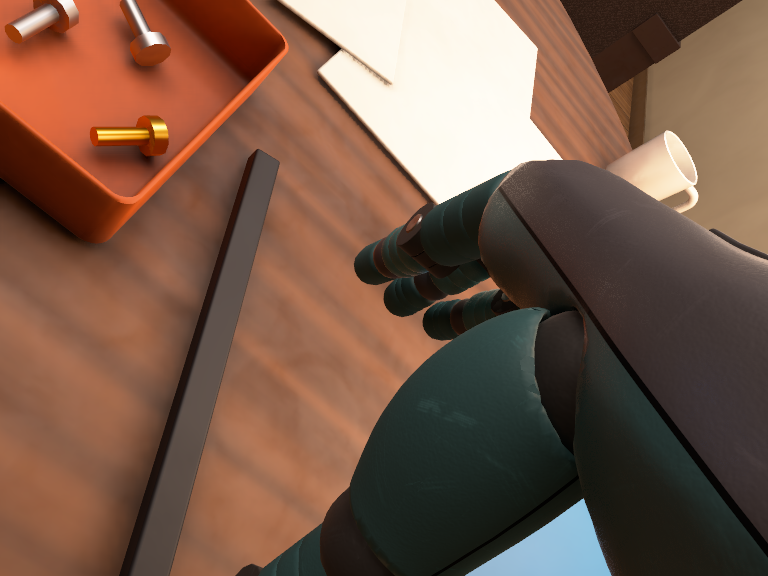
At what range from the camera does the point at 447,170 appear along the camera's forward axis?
0.535m

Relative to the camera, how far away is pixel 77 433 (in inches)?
10.67

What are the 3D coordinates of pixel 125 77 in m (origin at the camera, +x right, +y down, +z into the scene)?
(-0.152, -0.124, 0.354)

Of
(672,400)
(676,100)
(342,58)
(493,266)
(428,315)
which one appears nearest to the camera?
(672,400)

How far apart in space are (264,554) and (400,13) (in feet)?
1.582

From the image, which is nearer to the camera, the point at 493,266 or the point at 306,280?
the point at 493,266

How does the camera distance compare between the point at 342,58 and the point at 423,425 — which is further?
the point at 342,58

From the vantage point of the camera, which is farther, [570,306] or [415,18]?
[415,18]

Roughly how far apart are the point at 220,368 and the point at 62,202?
110 mm

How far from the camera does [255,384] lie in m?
0.339

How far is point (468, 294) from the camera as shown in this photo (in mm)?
500

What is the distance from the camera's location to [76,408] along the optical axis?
0.900ft

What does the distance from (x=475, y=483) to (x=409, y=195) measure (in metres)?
0.427

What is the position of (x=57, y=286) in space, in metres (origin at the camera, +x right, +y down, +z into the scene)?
(-0.157, -0.001, 0.288)

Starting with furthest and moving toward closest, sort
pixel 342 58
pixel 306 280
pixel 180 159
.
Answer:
1. pixel 342 58
2. pixel 306 280
3. pixel 180 159

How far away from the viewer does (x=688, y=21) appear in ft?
5.695

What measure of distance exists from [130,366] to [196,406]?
38 millimetres

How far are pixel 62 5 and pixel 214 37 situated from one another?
10.3 centimetres

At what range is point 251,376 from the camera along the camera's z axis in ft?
1.113

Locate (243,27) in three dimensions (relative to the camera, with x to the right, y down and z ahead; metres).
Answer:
(-0.091, -0.169, 0.390)

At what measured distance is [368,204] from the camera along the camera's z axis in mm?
459

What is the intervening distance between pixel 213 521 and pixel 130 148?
207mm

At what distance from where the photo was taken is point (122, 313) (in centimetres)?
30.4
